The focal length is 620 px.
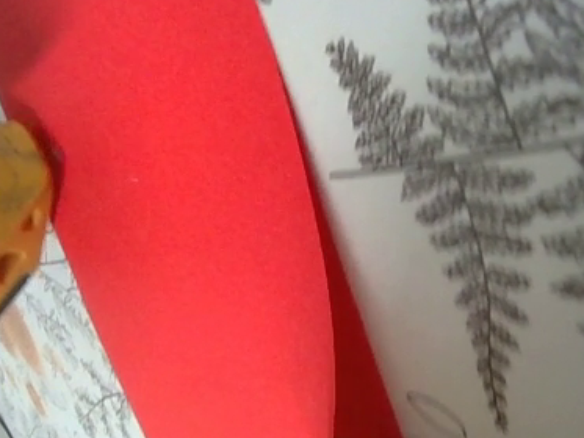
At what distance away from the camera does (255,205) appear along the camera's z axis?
9.3cm

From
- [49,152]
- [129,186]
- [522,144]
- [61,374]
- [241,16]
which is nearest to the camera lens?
[522,144]

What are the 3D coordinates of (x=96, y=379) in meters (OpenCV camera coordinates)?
(-0.065, 0.054, 0.207)

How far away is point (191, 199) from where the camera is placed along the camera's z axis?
0.350 ft

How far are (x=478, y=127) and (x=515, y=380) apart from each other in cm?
2.9

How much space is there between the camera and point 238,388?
0.12 m

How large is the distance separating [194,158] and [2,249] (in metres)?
0.06

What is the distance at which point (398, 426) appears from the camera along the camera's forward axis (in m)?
0.09

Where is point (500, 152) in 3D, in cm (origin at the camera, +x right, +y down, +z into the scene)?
(2.0, -0.6, 5.9)

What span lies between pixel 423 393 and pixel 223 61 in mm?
53

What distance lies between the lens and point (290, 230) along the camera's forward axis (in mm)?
89

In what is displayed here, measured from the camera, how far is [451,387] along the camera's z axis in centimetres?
7.6

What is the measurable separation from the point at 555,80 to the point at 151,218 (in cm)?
8.6

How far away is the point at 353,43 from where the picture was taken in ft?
0.23

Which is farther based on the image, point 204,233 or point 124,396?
point 124,396

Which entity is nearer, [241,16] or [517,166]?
[517,166]

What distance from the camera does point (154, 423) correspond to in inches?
6.67

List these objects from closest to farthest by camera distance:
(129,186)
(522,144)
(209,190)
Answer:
(522,144) < (209,190) < (129,186)

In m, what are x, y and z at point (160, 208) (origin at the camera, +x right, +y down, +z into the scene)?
(-0.024, -0.002, 0.116)

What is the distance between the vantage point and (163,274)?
0.13m

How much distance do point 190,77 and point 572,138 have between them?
0.06 metres

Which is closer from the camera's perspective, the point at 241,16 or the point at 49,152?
the point at 241,16

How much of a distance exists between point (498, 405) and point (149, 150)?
2.87 inches
